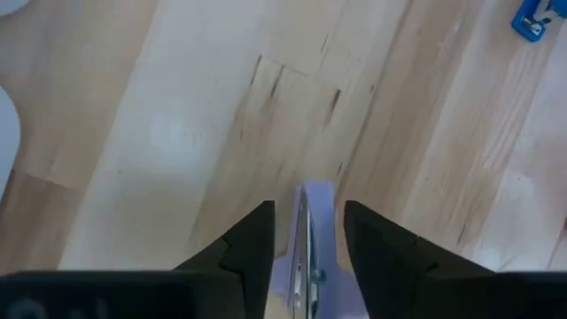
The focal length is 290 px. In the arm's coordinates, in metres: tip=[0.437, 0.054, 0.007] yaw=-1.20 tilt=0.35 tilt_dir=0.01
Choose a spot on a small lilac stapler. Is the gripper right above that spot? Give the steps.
Small lilac stapler: pixel (309, 232)
Where the gripper would land: (311, 212)
Offset right in the picture ≈ -0.002 m
Offset up in the picture ≈ -0.007 m
Picture right, in the arm's axes = (cos(yaw), sin(yaw)) = (cos(-1.20), sin(-1.20)) = (0.362, -0.932)
Picture up, in the arm's axes = (-sin(yaw), cos(yaw)) = (0.932, 0.362)
Move = offset right · picture right + offset up · picture up = -0.002 · (0.362, -0.932) + (-0.007) · (0.932, 0.362) = (-0.007, -0.001) m
Goal = tip + move = (0.437, 0.054) + (-0.007, -0.001) = (0.430, 0.053) m
Length of the move = √((-0.007)² + (-0.001)²) = 0.007 m
Lined up (within 0.02 m)? 0.007 < 0.02, so yes
